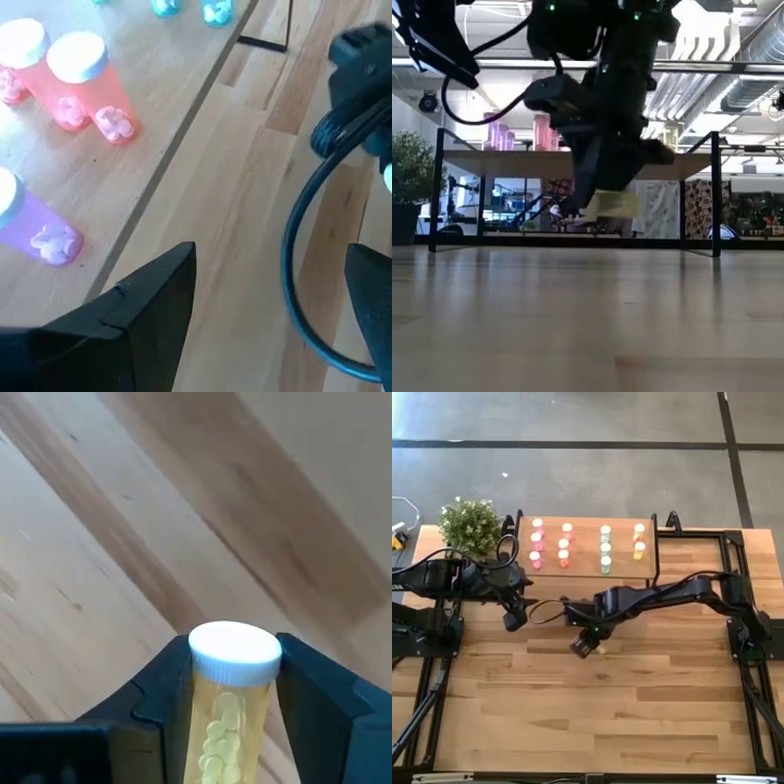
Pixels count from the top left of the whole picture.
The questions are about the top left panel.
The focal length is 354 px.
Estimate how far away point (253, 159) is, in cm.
37.2
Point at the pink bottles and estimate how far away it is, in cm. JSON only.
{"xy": [59, 75], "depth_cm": 16.1}
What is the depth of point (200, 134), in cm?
38.8
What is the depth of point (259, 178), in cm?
36.1
